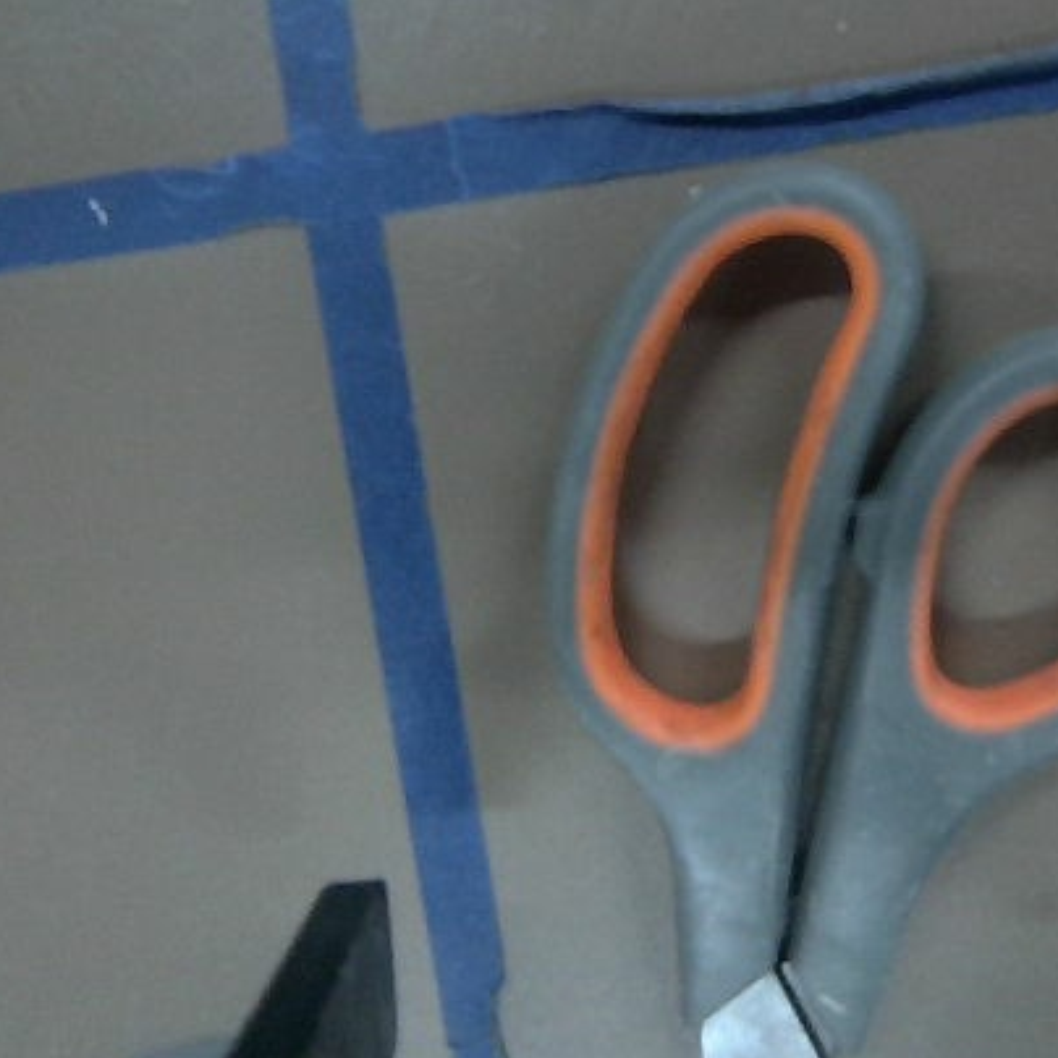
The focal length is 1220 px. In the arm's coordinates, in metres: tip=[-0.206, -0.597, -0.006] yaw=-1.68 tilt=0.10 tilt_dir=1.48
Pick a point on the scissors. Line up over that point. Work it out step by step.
Scissors: pixel (781, 965)
Spot straight below the gripper: (753, 897)
Gap right in the image ≈ 0.004 m
Gap up in the image ≈ -0.006 m
Image right, in the arm's axes = (cos(yaw), sin(yaw)) = (cos(-1.68), sin(-1.68)) = (-0.109, -0.994)
Image up, in the arm's axes = (-sin(yaw), cos(yaw)) = (0.994, -0.109)
Move = gap right * image right + gap up * image up = 0.004 * (-0.109, -0.994) + (-0.006) * (0.994, -0.109) = (-0.006, -0.003) m
Goal = tip + move = (-0.206, -0.597) + (-0.006, -0.003) = (-0.212, -0.600) m
Distance to move = sqrt((-0.006)^2 + (-0.003)^2) = 0.007 m
Lined up already (within 0.02 m)? 0.007 < 0.02, so yes
